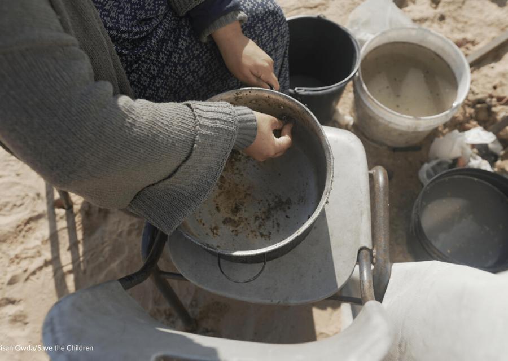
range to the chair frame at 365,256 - 77.4 cm.
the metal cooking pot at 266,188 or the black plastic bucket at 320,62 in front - The metal cooking pot.
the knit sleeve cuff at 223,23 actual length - 9.9 cm.
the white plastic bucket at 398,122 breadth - 30.8 cm.
